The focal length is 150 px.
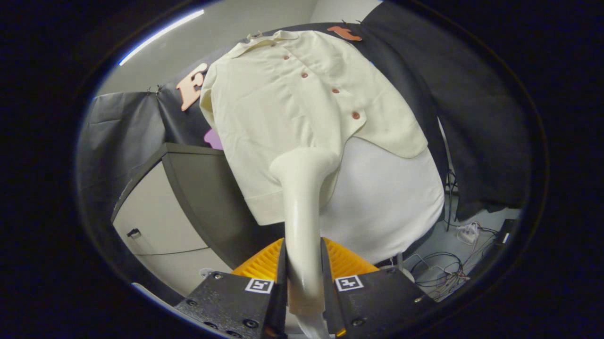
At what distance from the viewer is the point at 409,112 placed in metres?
0.249

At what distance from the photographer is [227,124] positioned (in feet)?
0.876

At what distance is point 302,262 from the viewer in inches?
4.25

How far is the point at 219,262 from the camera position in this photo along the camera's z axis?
0.165 metres

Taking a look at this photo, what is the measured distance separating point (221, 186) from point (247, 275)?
0.205 meters

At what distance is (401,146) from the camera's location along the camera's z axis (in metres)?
0.253

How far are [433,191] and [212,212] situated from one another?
413 mm

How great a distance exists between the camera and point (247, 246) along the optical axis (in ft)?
0.748

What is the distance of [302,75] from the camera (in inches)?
10.43

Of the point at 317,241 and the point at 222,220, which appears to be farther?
the point at 222,220

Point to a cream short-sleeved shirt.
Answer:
(283,108)

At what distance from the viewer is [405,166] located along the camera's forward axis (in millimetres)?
252

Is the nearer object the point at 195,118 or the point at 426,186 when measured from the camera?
the point at 426,186

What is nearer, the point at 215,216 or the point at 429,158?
the point at 215,216

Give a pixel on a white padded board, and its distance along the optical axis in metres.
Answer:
(391,202), 0.250 metres

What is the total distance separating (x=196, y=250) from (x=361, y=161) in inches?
12.60

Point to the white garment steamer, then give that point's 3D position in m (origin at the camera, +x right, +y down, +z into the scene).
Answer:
[302,207], at (-0.003, 0.034, 0.144)

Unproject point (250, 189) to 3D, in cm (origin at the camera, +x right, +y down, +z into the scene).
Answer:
(-10.2, 3.0, 27.4)

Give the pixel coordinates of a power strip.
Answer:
[466,233]

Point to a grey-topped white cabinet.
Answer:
[164,212]

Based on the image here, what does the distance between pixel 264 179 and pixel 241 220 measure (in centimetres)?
9.8

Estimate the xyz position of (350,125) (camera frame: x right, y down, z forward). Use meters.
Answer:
(0.083, -0.106, 0.261)

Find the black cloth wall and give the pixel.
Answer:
(472, 117)
